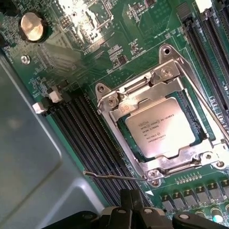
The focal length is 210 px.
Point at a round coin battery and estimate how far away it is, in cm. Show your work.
Position in the image: (32, 26)
Edge pixels: (26, 13), (40, 39)
Span in pixels = √((40 - 26)² + (39 - 13)²) = 30 px
True span ≈ 2.1 cm
Distance from the camera = focal length × true span / span in pixels = 210 × 2.1 / 30 = 14.7 cm
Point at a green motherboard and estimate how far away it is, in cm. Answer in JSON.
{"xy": [77, 52], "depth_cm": 16.1}
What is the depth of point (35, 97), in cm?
18.9
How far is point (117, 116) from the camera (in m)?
0.16
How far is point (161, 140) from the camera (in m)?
0.16
